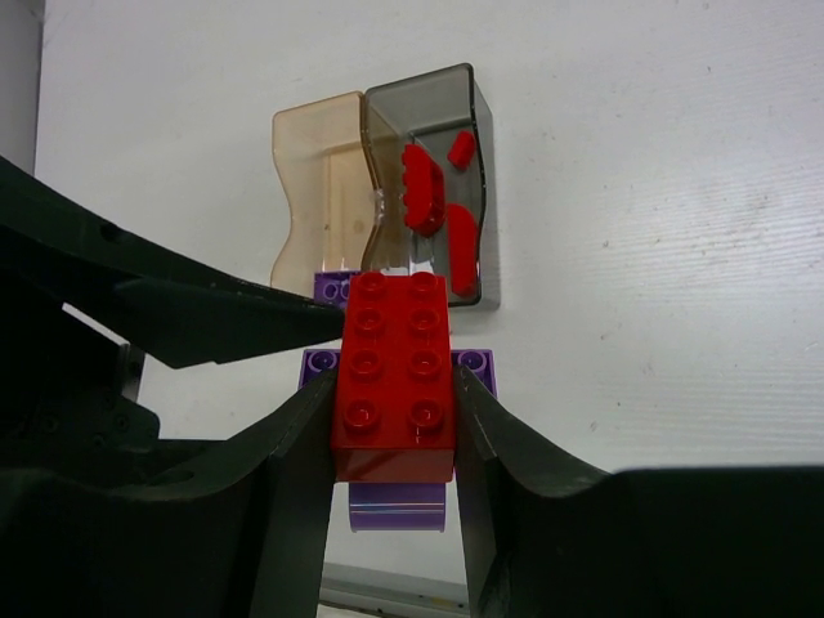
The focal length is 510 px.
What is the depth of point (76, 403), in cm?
15.5
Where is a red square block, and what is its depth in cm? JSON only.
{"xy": [393, 428], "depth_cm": 12.7}
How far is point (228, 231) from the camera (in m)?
0.482
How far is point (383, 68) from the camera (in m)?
0.429
